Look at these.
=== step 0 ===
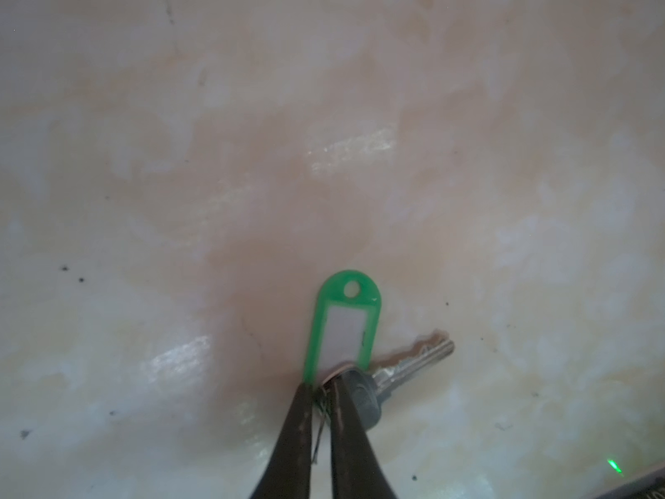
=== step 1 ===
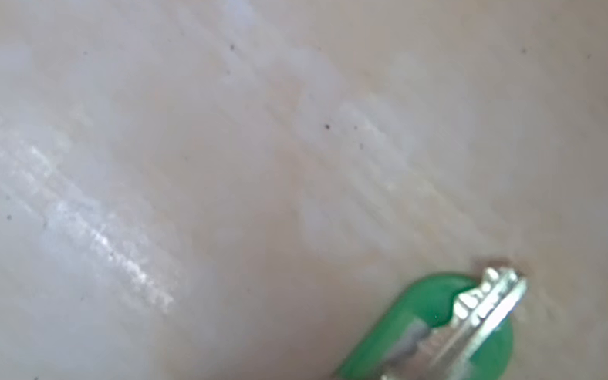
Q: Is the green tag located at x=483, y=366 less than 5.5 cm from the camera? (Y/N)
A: N
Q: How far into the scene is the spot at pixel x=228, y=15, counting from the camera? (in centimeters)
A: 9.2 cm
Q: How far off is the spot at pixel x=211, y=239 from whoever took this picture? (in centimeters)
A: 9.8 cm
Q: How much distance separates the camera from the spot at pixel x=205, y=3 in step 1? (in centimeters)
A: 9.2 cm
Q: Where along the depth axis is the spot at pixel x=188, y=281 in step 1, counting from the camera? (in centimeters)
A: 10.0 cm
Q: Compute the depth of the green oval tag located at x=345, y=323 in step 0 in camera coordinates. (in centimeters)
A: 9.8 cm
